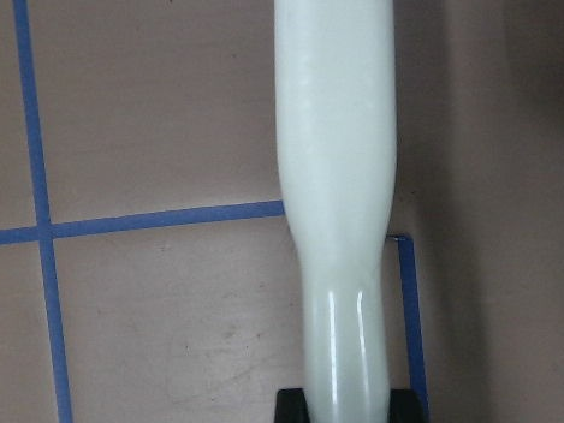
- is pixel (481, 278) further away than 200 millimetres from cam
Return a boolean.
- True
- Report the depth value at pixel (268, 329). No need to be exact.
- 369 millimetres.
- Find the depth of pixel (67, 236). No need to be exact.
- 385 millimetres.
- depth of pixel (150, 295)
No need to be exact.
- 378 millimetres.
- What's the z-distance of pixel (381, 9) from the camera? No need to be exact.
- 177 millimetres.
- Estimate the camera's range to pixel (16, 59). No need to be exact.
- 387 millimetres.
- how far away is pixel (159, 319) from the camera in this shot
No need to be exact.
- 378 millimetres.
